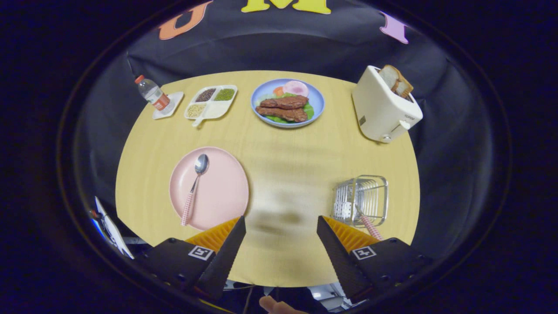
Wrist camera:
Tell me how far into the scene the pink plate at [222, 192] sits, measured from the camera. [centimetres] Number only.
28.5
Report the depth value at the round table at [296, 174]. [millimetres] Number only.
311
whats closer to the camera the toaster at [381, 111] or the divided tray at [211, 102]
toaster
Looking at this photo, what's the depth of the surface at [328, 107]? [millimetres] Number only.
386
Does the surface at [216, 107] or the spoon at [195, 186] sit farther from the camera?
surface at [216, 107]
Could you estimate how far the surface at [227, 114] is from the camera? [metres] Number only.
0.365
